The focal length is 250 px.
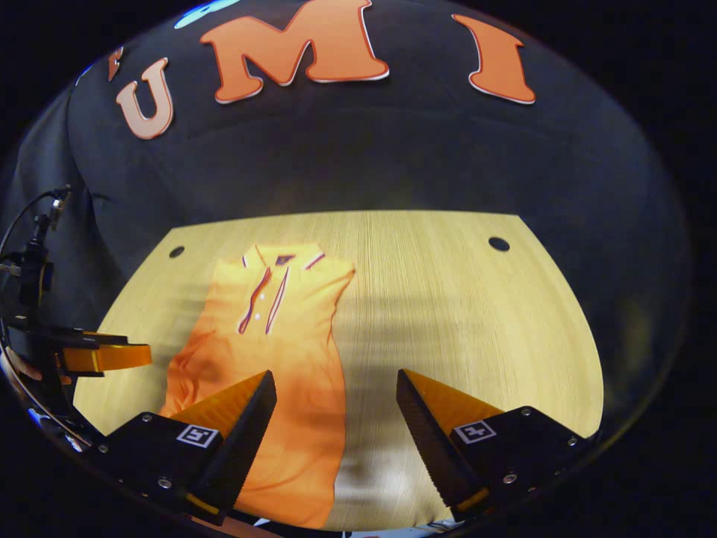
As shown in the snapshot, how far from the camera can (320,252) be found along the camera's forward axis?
0.481m

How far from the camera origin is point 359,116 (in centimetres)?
37.9

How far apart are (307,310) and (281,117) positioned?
43.6cm

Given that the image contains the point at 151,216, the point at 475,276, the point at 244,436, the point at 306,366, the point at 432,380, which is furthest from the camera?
the point at 151,216

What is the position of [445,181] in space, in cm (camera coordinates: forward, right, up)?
(49.9, 20.7, 22.8)

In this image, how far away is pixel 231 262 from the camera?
467 mm

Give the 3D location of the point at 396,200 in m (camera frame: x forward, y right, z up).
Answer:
(0.561, 0.097, 0.189)

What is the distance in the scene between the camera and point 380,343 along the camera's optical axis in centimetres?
33.2

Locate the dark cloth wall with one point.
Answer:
(373,149)

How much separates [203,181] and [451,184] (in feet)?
2.085

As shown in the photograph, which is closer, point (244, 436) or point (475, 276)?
point (244, 436)

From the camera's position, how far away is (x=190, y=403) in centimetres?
23.7

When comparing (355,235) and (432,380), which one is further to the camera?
(355,235)

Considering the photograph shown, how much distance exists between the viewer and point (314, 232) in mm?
555

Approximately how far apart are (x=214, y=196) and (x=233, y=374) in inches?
21.00

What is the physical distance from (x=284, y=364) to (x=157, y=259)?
0.550m

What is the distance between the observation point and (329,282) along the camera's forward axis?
415 millimetres

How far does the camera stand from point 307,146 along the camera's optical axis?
44.3 centimetres
